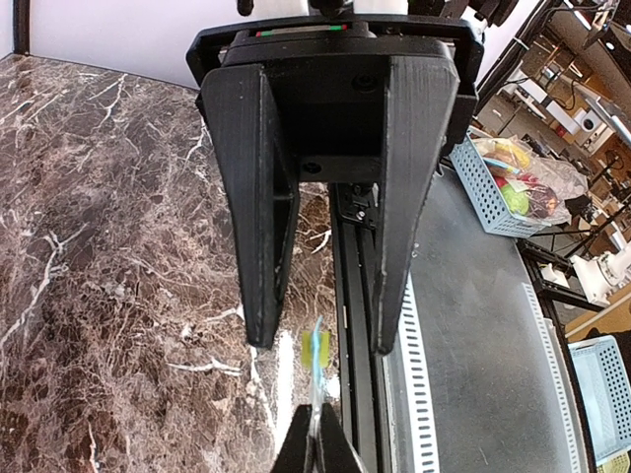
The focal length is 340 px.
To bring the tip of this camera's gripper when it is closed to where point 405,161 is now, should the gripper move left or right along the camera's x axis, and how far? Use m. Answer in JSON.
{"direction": "right", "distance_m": 0.022}

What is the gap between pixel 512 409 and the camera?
40.2 cm

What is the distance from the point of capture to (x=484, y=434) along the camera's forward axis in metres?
0.361

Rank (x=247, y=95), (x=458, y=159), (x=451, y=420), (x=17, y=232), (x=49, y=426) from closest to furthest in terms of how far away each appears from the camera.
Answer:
(x=247, y=95)
(x=49, y=426)
(x=17, y=232)
(x=451, y=420)
(x=458, y=159)

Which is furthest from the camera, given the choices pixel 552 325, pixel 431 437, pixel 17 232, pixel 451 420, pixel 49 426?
pixel 552 325

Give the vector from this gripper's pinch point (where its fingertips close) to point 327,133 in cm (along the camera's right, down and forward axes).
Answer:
(0.6, -9.4, 3.4)

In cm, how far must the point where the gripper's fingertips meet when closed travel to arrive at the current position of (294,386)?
24.9

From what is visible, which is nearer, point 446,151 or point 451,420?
point 446,151

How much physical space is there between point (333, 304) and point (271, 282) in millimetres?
322

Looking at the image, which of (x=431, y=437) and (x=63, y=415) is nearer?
(x=63, y=415)

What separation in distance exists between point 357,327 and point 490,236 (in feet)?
1.481

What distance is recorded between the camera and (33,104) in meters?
0.391

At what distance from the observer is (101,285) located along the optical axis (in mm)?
300

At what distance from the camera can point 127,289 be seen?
311 millimetres

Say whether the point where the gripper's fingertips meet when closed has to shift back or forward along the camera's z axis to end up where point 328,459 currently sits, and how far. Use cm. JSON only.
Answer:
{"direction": "back", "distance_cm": 3.0}

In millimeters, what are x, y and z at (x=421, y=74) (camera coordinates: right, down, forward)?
(31, -44, 80)

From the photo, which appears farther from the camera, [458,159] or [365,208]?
[458,159]

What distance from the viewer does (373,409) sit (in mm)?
334

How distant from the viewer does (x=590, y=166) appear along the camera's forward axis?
3442 mm

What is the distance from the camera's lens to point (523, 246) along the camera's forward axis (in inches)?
27.36

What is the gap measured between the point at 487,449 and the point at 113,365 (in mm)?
458

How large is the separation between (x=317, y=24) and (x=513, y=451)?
0.544 metres

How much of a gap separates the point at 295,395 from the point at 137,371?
0.511ft

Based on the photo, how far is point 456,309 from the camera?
48.3 cm

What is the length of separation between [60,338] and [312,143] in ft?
0.963

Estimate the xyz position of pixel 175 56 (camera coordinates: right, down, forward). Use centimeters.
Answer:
(-25.6, -35.4, 56.2)

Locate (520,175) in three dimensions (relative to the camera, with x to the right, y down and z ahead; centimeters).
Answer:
(47.2, -13.7, 63.9)
